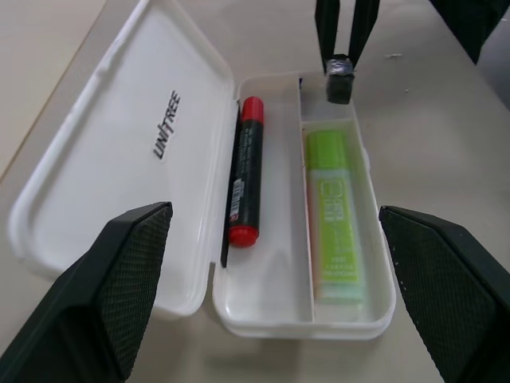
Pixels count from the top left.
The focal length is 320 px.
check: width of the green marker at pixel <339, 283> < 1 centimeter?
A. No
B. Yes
A. No
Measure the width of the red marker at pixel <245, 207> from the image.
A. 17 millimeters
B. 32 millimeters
A. 17 millimeters
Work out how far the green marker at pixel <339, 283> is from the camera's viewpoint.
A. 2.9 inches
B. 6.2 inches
B. 6.2 inches
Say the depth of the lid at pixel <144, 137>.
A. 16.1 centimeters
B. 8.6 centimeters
A. 16.1 centimeters
